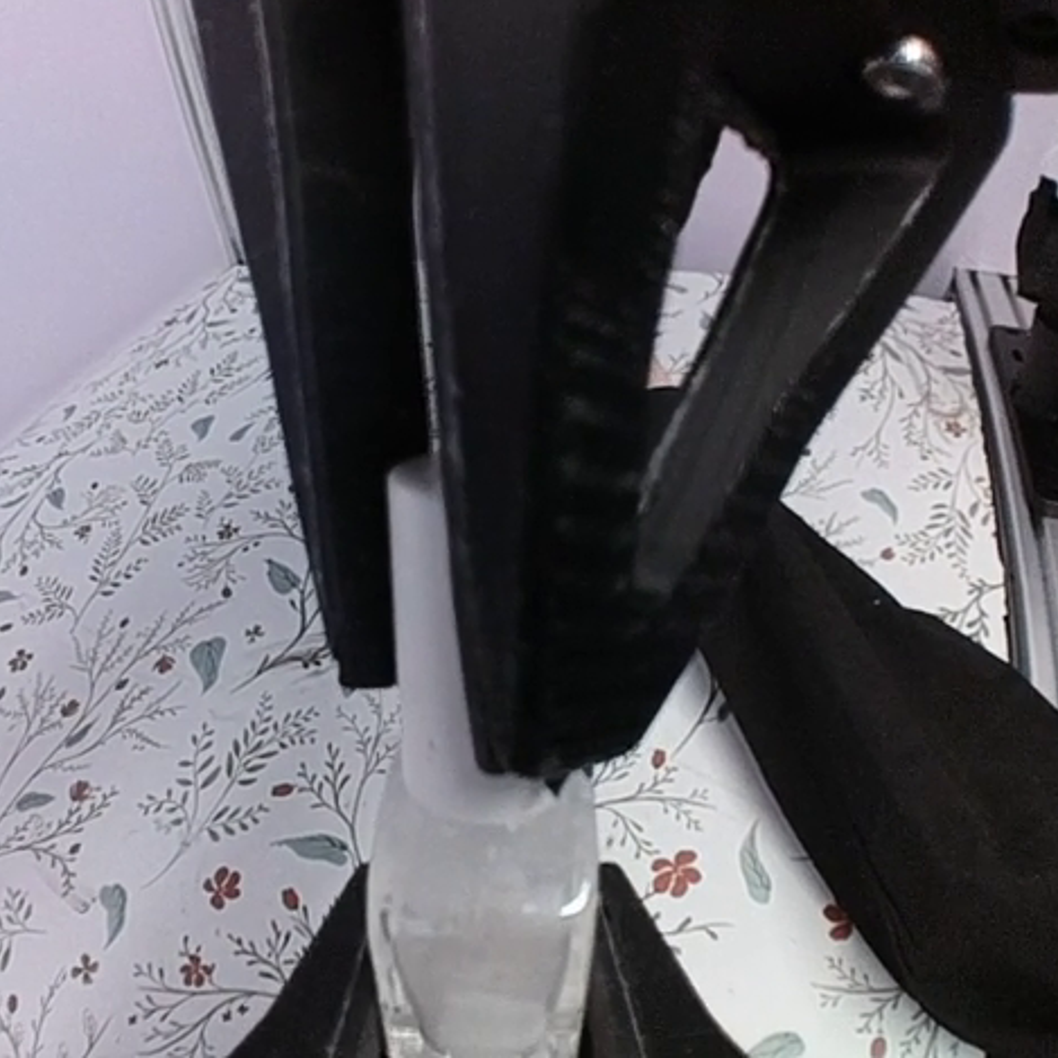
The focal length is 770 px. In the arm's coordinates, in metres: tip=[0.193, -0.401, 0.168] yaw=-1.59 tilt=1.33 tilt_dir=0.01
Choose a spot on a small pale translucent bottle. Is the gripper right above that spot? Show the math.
Small pale translucent bottle: at (483, 860)
Where the gripper would land: (487, 894)
Offset right in the image ≈ 0.004 m
Offset up in the image ≈ -0.011 m, ignoring height (the point only appears above the landing spot because of the viewpoint)
Image right, in the arm's axes = (cos(yaw), sin(yaw)) = (cos(-1.59), sin(-1.59)) = (-0.019, -1.000)
Image up, in the arm's axes = (-sin(yaw), cos(yaw)) = (1.000, -0.019)
Move = offset right · image right + offset up · image up = 0.004 · (-0.019, -1.000) + (-0.011) · (1.000, -0.019) = (-0.011, -0.004) m
Goal = tip + move = (0.193, -0.401) + (-0.011, -0.004) = (0.182, -0.405) m
Distance to move = √((-0.011)² + (-0.004)²) = 0.012 m
Lined up (within 0.02 m)? 0.012 < 0.02, so yes
